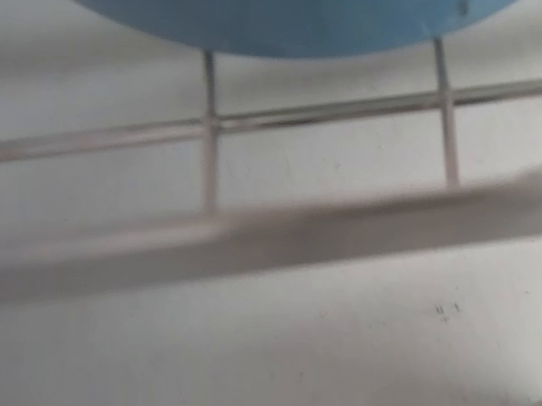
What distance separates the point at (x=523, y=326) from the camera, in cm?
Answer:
9 cm.
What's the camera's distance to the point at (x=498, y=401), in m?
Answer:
0.09 m.
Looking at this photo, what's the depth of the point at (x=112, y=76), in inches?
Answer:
5 in.
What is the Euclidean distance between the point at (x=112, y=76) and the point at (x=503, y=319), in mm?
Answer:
117 mm.
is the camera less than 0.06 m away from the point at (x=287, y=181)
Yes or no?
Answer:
No.
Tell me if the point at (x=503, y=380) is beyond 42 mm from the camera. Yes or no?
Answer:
Yes.
